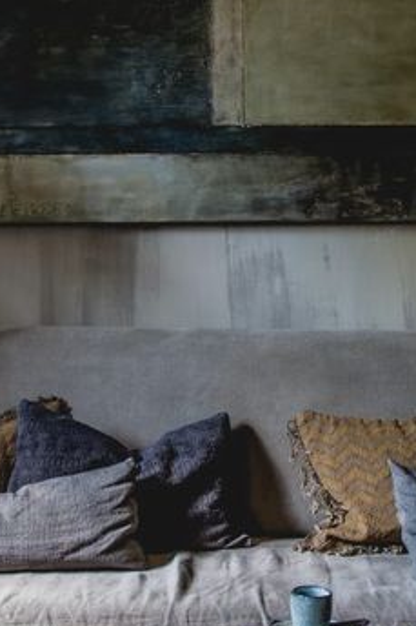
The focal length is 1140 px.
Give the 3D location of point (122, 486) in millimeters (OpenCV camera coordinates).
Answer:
(-195, 397, 2622)

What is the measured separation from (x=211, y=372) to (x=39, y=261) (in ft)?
2.09

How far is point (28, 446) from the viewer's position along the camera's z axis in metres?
2.79

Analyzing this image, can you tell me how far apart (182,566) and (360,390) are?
735 millimetres

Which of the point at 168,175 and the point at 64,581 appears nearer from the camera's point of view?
the point at 64,581

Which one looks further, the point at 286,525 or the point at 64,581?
the point at 286,525

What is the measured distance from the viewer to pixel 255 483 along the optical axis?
2971 mm

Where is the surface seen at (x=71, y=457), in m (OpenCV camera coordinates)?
(-0.33, 0.35, 2.76)

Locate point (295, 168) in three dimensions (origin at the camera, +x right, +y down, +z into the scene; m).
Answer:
(0.25, -0.41, 3.22)

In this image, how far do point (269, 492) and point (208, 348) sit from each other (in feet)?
1.35

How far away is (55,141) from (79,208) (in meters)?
0.20

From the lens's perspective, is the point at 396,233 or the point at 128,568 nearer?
the point at 128,568

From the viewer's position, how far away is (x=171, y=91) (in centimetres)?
322

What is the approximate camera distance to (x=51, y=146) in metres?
3.24

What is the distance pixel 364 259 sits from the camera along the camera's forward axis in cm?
325

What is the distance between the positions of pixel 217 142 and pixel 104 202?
1.18 feet

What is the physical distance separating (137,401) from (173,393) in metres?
0.10

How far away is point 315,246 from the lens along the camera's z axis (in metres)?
3.25

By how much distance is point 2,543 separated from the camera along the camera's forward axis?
253 cm

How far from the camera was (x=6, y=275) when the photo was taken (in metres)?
3.30

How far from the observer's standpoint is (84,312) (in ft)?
10.8
